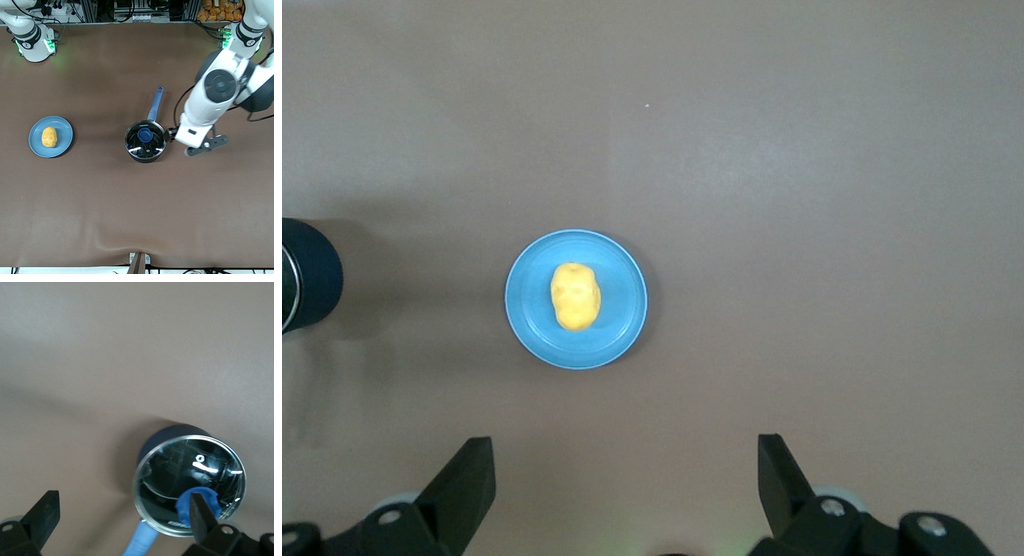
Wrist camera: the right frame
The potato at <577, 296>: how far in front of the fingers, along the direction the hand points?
41.8 cm

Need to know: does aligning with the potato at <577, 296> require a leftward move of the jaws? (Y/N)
Y

